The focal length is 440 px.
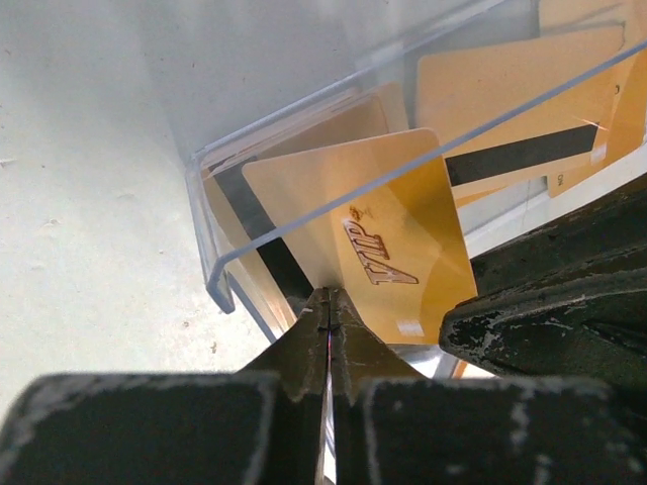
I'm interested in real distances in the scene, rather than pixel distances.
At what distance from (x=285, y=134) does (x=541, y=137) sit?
10.4 centimetres

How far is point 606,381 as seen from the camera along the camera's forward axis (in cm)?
9.3

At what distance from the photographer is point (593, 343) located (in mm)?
91

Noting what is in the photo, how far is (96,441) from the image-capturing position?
0.104ft

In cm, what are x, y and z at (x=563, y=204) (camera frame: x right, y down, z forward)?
(11.5, -1.8, 20.5)

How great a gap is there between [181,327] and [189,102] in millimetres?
83

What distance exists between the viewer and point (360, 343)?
9.5 cm

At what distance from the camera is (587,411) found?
3.2 centimetres

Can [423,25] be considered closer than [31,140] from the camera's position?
No

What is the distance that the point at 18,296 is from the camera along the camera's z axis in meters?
0.137

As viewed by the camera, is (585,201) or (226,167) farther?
(585,201)

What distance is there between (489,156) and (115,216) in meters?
0.134

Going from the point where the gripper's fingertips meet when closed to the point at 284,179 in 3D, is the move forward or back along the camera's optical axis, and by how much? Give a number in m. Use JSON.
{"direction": "back", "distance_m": 0.021}

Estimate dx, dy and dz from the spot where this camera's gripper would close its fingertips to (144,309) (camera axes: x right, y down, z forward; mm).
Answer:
(-66, 5, 6)

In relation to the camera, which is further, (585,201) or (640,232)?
(585,201)

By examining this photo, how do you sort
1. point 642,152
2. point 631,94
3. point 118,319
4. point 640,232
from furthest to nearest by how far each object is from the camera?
point 642,152, point 631,94, point 118,319, point 640,232

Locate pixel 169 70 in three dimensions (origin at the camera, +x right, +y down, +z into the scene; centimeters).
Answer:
(-4.2, -4.7, 12.0)

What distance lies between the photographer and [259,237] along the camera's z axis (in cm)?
12.9

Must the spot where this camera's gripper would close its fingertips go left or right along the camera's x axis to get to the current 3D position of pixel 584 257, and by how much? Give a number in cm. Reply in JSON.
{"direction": "right", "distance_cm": 6.5}

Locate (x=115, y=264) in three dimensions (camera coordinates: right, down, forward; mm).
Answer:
(-67, 7, 142)

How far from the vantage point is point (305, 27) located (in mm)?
126

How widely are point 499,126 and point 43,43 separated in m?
0.145

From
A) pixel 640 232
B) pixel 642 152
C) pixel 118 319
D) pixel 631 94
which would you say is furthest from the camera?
pixel 642 152

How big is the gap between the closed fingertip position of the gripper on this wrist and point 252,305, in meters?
0.030

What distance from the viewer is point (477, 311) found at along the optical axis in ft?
0.340

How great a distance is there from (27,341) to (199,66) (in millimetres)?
106
